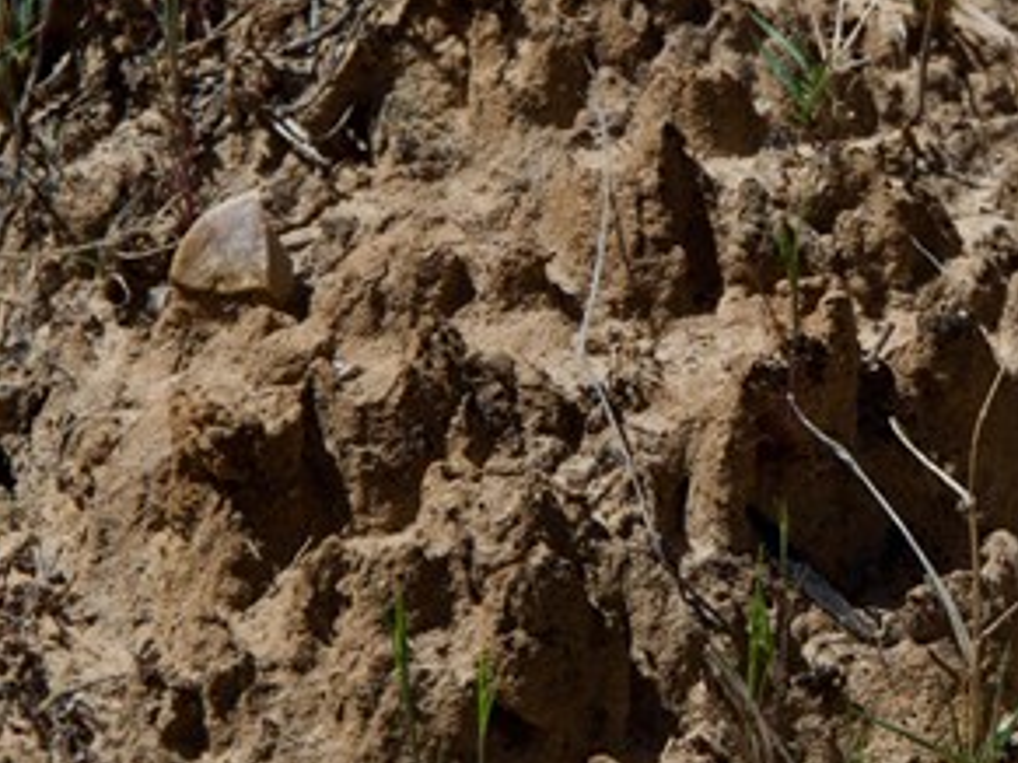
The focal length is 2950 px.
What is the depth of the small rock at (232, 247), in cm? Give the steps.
Edges: (168, 272), (295, 272)
Physical size ≈ 13.9 cm
Apparent size = 295 − 168 = 127 px
Distance = focal length × physical size ÷ apparent size = 2950 × 13.9 ÷ 127 = 322.9 cm
